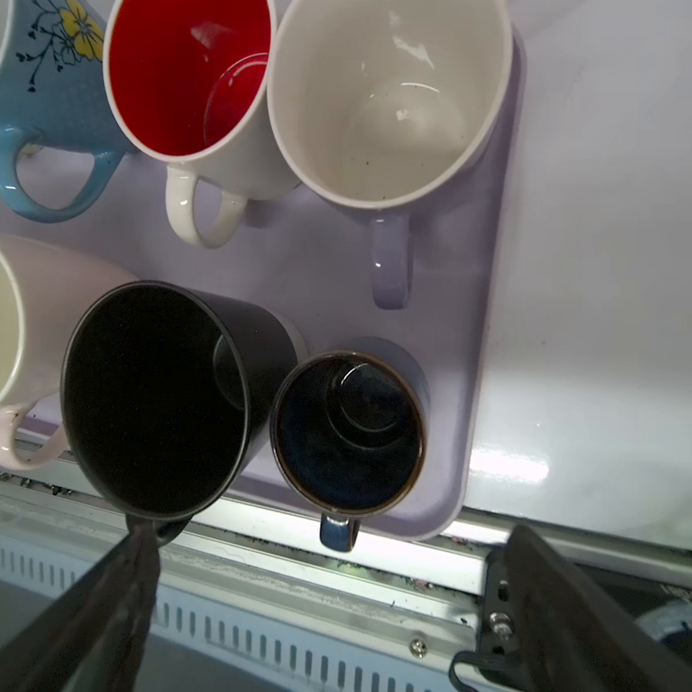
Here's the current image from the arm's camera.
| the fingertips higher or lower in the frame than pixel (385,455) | Lower. |
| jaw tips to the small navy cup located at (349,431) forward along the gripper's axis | 0.11m. |
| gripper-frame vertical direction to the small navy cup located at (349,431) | Down. |
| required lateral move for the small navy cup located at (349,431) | Right. |
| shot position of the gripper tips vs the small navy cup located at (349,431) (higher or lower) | Lower. |
